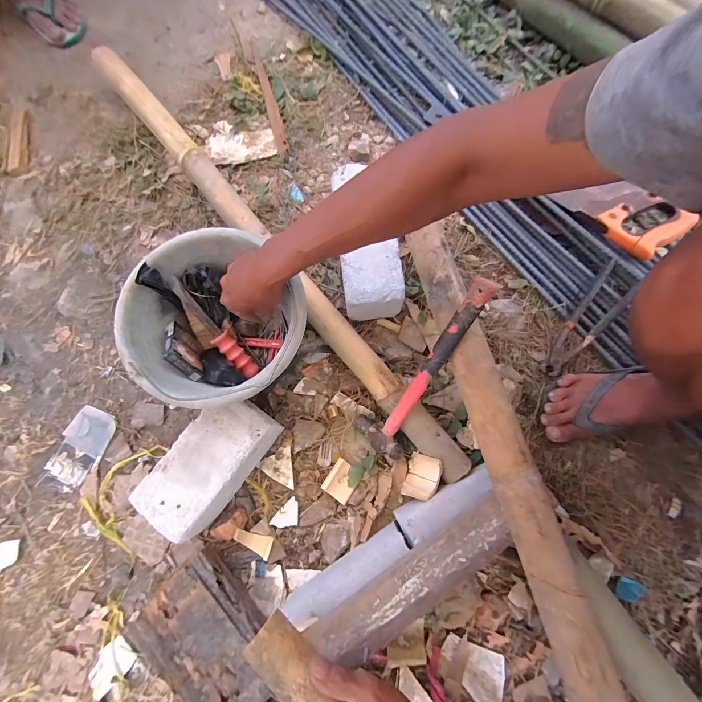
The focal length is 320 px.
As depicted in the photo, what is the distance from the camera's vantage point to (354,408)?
1.924ft

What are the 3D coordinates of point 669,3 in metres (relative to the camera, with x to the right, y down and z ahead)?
(0.630, -0.688, 0.641)

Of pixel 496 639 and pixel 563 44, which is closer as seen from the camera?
pixel 496 639

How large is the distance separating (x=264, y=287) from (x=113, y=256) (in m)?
0.43

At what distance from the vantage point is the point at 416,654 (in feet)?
1.55

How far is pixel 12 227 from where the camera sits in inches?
25.49

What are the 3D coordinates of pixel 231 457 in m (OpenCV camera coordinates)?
(-0.170, 0.152, 0.461)

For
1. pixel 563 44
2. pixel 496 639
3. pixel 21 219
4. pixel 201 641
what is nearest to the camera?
pixel 201 641

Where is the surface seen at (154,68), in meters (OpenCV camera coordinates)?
(-0.463, -0.665, 0.764)

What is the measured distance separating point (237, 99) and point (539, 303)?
0.76 meters

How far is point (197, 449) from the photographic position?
0.46 m

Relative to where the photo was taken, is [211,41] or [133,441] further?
[211,41]

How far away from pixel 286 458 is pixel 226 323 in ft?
0.83

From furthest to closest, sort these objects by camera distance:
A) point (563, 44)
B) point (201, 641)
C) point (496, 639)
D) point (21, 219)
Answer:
point (563, 44)
point (21, 219)
point (496, 639)
point (201, 641)

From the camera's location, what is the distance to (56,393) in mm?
576

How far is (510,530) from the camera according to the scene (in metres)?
0.41

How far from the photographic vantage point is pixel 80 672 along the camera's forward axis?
1.554ft

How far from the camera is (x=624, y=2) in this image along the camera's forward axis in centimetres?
65.8

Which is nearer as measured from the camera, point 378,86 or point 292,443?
point 292,443

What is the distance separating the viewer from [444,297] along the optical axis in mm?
486

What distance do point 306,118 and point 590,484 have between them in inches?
35.65

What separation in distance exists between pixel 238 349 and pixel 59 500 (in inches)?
15.38

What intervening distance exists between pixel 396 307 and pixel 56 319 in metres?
0.62
